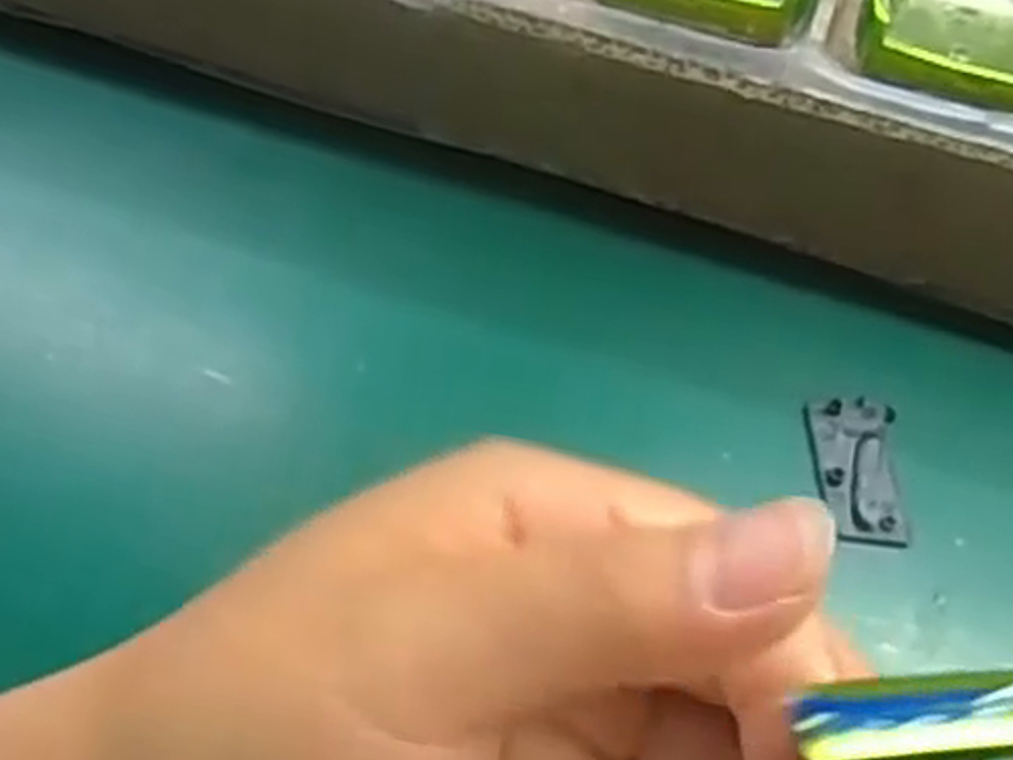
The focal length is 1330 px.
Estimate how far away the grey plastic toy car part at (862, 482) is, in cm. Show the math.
Edge pixels: (846, 397), (864, 545)
Physical size ~ 3.2 cm
Size in pixels = sqrt((864 - 846)**2 + (545 - 397)**2) = 149 px
Depth = focal length * physical size / size in pixels = 1330 * 3.2 / 149 = 28.6 cm
